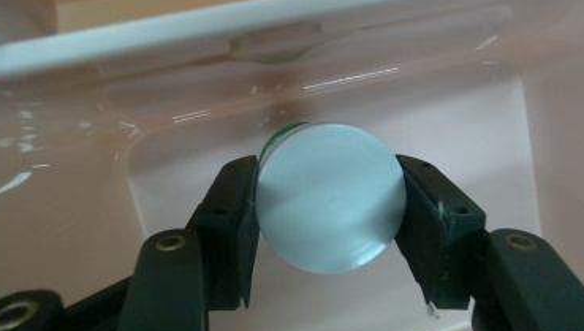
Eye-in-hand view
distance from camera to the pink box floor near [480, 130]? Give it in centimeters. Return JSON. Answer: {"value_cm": 17.8}
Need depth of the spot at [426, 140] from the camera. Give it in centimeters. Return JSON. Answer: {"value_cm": 17.5}
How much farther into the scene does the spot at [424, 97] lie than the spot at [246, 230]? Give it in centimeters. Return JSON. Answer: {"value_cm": 8.9}
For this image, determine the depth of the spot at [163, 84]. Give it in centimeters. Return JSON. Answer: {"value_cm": 15.4}
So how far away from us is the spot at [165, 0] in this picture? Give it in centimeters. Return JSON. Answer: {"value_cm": 14.9}
